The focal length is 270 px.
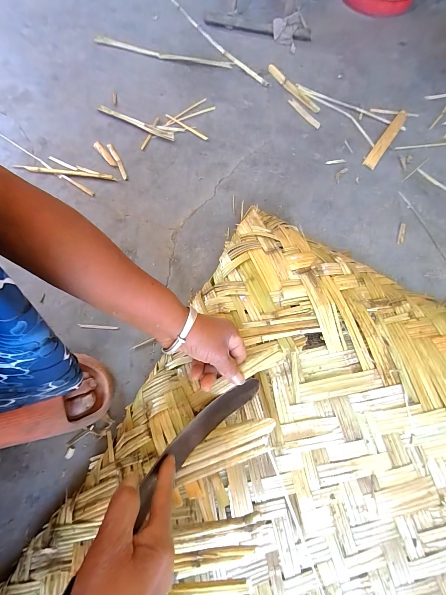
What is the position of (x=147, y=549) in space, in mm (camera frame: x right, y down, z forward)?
(-54, 181, 192)

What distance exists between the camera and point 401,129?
0.64 metres

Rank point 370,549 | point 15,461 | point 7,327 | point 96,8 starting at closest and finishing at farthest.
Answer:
point 7,327 → point 370,549 → point 15,461 → point 96,8

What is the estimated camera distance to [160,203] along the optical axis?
1.771 feet

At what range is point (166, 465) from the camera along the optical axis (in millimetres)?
270

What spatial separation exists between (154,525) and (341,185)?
63.4 cm

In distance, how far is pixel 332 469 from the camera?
0.35 m

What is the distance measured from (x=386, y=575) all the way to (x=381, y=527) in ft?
0.15

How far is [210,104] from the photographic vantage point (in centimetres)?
67.1

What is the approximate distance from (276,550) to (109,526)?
23.8cm

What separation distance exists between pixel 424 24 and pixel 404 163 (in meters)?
0.67

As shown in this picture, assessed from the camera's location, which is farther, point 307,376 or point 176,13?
point 176,13

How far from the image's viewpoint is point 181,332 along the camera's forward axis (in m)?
0.30

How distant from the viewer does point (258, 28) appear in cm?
81.3

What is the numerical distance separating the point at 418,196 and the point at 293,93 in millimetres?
414

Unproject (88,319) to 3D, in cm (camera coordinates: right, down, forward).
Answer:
(-22.2, 3.7, 43.7)

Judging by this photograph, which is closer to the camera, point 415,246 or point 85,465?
point 85,465

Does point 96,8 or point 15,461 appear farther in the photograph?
point 96,8

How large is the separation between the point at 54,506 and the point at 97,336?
8.69 inches

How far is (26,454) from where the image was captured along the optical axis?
0.36 metres

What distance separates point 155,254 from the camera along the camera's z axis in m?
0.49

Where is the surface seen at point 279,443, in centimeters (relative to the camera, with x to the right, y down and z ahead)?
(7.7, 19.9, 36.3)

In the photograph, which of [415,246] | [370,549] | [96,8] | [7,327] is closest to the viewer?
[7,327]
